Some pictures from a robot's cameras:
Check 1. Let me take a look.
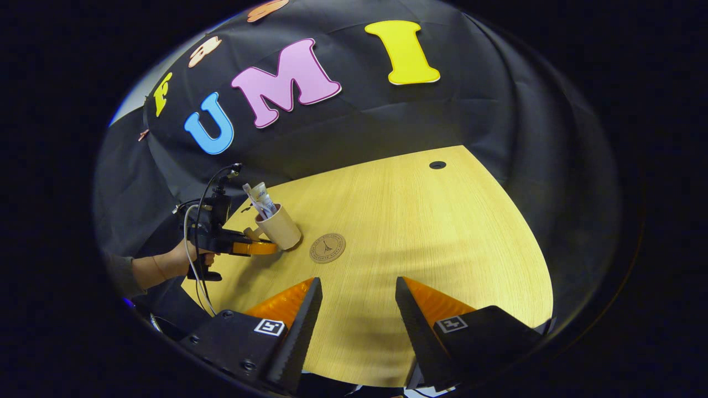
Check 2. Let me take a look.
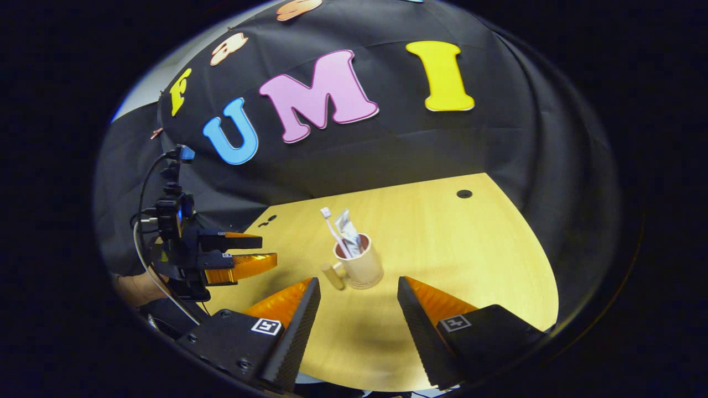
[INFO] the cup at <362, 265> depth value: 31.9 cm
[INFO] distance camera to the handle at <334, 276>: 31.9 cm
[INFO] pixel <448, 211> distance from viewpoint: 45.8 cm
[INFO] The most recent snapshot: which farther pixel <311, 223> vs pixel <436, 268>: pixel <311, 223>
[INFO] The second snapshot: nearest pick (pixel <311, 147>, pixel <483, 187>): pixel <483, 187>
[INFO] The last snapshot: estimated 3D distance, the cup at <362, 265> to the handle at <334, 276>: 6.1 cm
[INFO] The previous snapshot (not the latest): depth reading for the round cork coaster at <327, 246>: 37.7 cm
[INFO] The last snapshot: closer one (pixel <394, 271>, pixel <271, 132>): pixel <394, 271>
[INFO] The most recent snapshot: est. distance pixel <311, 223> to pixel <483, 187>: 64.1 cm
